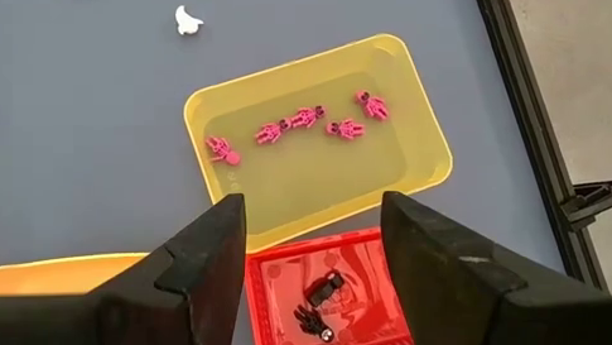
How far does the point at column 294, row 37 lie from the point of view of this shot? Give it in cm. Just the number. 38.5
What's the 3D distance the red basket at column 338, row 303 to the pale yellow tray at column 319, row 143? Give it in cm. Just the number. 14.1
If I'm looking through this camera, how far away is the point at column 449, row 284? Give it in cm. Just the number. 7.7
How far does the red basket at column 338, row 303 lie from the point of view of this shot? Give it in cm. Just the number. 36.4
The point at column 3, row 196 to the point at column 541, row 13, how far? Give it in cm. Just the number. 160.0
The point at column 101, row 177 is how far from the camera? Give it in cm. Just the number. 34.2
